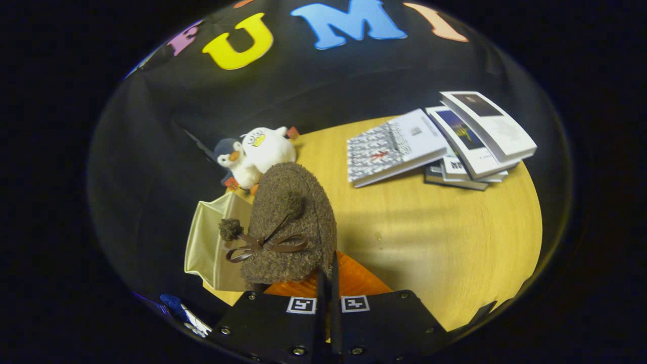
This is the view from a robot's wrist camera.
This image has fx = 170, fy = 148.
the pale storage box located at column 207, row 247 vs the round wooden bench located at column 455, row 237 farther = The pale storage box
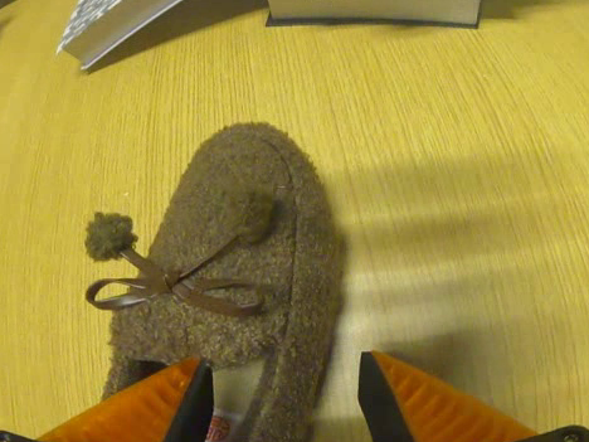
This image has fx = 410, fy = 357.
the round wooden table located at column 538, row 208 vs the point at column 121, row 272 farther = The point at column 121, row 272
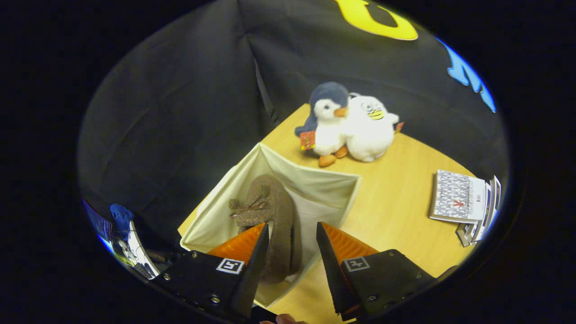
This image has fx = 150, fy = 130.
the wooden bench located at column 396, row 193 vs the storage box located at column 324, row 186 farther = The wooden bench
